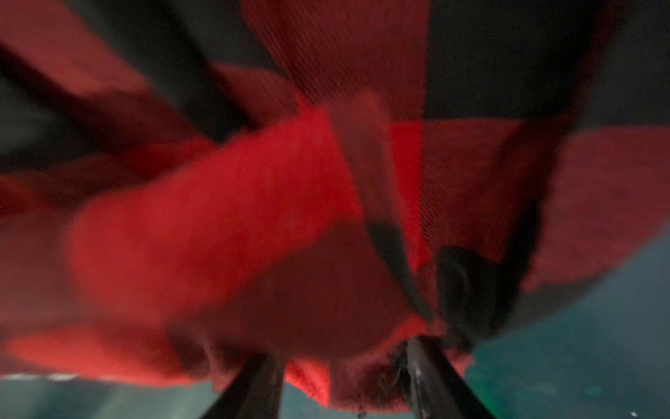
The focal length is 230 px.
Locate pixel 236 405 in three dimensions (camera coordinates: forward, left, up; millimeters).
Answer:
(58, 25, -47)

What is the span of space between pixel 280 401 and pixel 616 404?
0.182 metres

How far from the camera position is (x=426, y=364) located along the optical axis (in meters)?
0.070

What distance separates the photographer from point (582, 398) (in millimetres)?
129

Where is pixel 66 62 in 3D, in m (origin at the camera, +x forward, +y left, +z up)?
(0.053, 0.061, 0.030)

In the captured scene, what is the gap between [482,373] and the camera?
0.418 feet

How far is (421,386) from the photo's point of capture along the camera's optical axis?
7.2 centimetres

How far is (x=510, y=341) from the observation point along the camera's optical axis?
0.113 metres

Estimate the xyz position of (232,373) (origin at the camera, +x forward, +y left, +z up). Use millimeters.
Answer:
(79, 35, -53)

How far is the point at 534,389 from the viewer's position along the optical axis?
13.0 cm

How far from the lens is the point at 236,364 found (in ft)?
0.256

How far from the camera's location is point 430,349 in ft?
0.240

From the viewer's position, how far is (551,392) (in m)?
0.129
